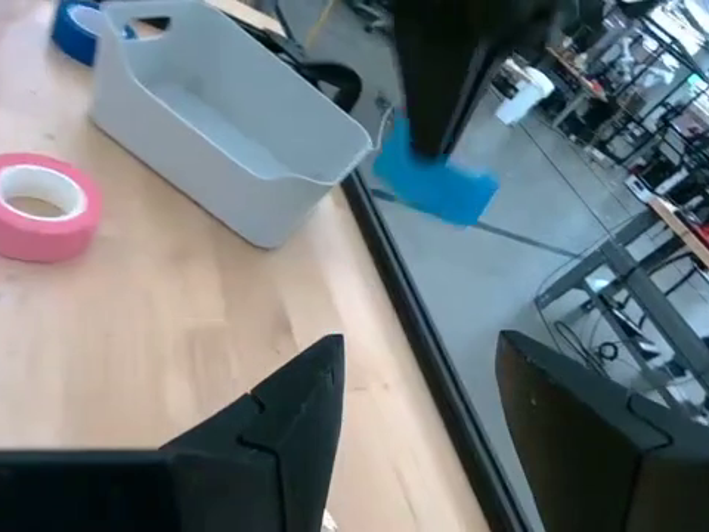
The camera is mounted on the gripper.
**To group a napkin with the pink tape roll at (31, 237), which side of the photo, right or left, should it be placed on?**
left

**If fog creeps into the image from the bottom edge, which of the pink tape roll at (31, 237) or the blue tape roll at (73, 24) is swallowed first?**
the pink tape roll

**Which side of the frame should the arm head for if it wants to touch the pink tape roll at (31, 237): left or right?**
left

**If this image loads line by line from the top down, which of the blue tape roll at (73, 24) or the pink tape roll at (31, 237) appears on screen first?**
the blue tape roll

